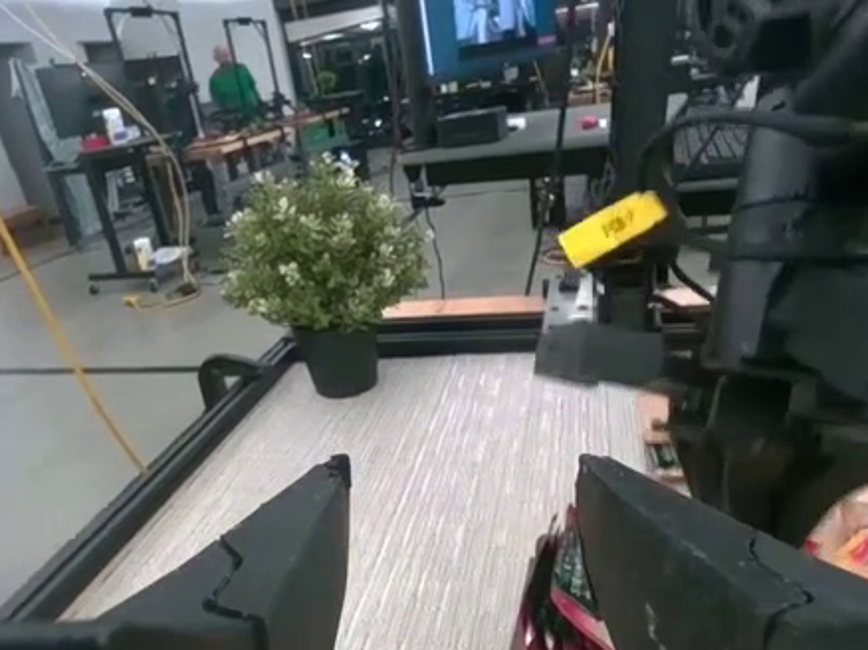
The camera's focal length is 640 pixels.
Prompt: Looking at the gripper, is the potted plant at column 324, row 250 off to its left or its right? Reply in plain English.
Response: The potted plant at column 324, row 250? left.

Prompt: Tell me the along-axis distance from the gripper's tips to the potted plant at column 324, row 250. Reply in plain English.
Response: That'd be 43.3 centimeters.

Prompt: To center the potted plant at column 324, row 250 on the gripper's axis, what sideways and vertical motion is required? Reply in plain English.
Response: The gripper should go 7.2 centimeters left and 3.9 centimeters down.

